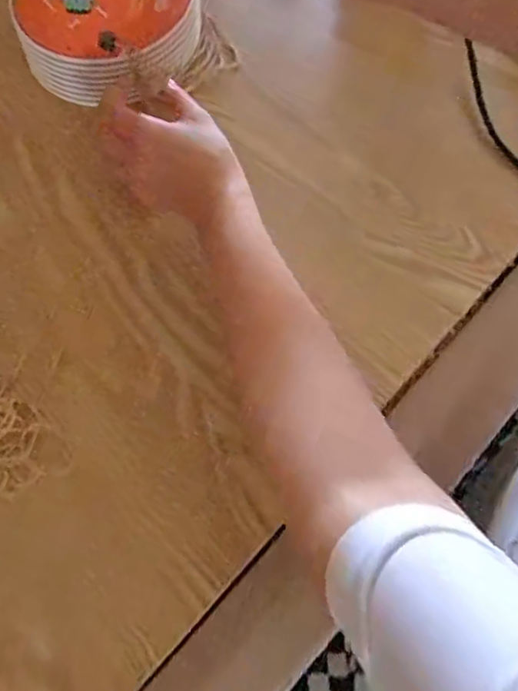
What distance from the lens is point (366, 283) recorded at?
470mm

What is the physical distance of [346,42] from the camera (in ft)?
1.638

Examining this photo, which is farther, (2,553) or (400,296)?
(400,296)

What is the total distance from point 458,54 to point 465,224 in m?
0.142

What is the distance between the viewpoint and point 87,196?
46.1 centimetres

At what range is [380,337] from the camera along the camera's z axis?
452 millimetres

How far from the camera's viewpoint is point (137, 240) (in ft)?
1.472

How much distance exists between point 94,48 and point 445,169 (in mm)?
300

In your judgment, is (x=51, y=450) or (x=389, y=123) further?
(x=389, y=123)

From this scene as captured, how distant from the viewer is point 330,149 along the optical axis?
0.507m

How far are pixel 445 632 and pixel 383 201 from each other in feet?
1.068

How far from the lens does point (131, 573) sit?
41.1cm

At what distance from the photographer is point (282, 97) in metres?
0.523

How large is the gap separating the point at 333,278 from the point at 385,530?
0.221m

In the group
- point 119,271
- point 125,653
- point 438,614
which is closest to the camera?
point 438,614

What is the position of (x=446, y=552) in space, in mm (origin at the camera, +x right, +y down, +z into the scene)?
(75, 80, 280)

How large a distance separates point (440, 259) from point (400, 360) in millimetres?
90

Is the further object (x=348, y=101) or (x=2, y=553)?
(x=348, y=101)

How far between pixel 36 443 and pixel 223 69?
1.172 ft

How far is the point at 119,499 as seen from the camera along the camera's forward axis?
1.372 feet

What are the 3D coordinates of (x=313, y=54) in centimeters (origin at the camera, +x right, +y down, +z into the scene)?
(5.0, -26.0, 50.8)

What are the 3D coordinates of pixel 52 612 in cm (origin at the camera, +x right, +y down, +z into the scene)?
(-13.1, 16.3, 40.2)

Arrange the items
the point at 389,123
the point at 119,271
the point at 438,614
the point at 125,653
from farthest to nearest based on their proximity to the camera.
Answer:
the point at 389,123 > the point at 119,271 > the point at 125,653 > the point at 438,614
